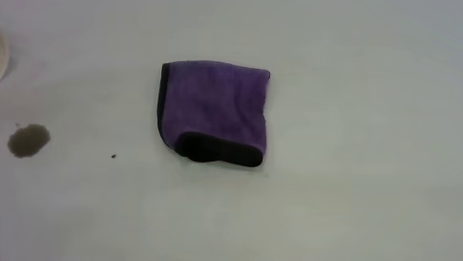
Q: How much jaw opening does the rag require in millimetres? Answer in JSON.
A: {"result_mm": 107}
Q: Could you estimate how far the stain is from the camera in millimetres? Answer in JSON.
A: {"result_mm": 576}
Q: What's the stain's width in millimetres? Answer in JSON.
A: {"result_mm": 41}
